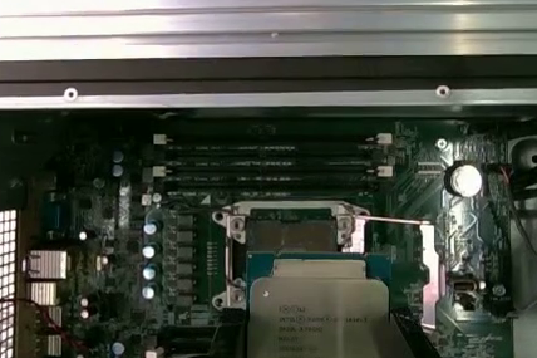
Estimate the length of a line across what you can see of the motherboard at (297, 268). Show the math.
Physical span ≈ 30.1 cm
Endpoints: (28, 266), (510, 270)
Apparent span = √((510 - 28)² + (270 - 266)²) = 482 px
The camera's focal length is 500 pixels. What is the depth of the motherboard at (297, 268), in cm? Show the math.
Depth = focal length × physical span / apparent span = 500 × 30.1 / 482 = 31.2 cm
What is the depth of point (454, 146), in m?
0.33
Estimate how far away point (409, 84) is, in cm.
18.0
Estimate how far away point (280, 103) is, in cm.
18.2
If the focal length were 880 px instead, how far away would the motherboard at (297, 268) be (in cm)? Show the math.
Depth = focal length × physical span / apparent span = 880 × 30.1 / 482 = 55.0 cm
